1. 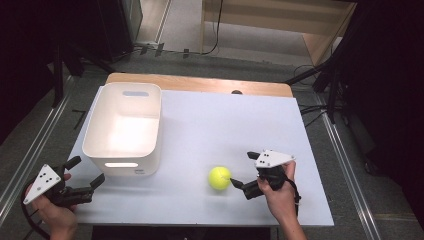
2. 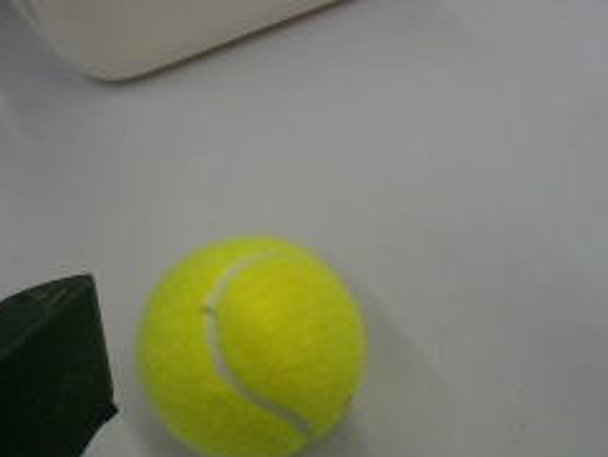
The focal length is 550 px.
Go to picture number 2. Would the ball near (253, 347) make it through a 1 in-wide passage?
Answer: no
